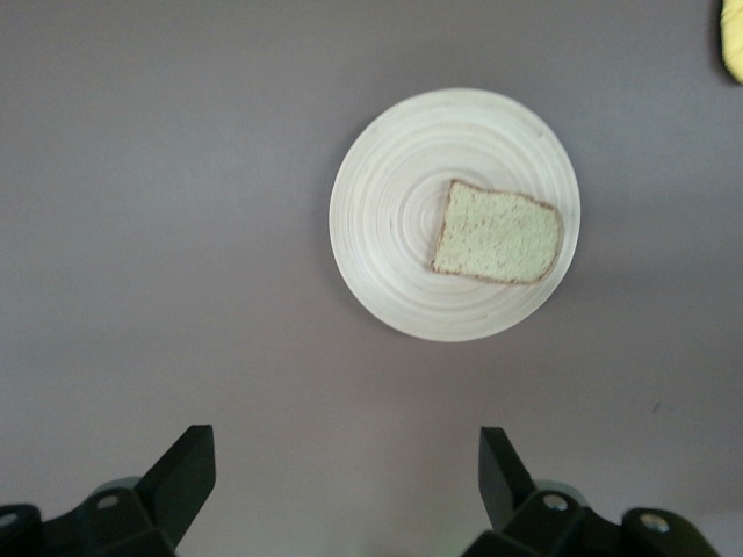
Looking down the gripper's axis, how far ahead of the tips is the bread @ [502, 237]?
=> ~39.2 cm.
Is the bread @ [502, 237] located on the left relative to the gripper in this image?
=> Nope.
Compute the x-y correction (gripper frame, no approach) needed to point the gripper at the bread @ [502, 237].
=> Right 16.4 cm / up 8.4 cm.
